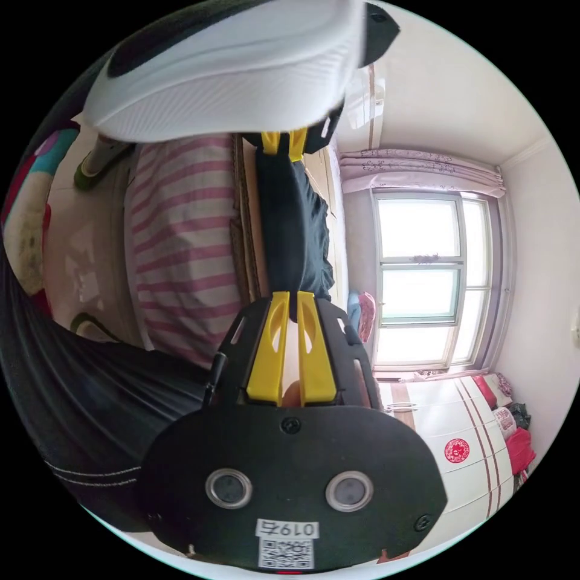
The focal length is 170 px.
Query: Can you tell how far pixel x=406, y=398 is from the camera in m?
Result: 2.28 metres
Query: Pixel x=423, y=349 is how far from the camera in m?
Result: 3.05 metres
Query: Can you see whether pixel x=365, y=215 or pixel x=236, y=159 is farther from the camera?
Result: pixel x=365, y=215
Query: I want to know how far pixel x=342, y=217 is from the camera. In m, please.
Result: 2.36 metres
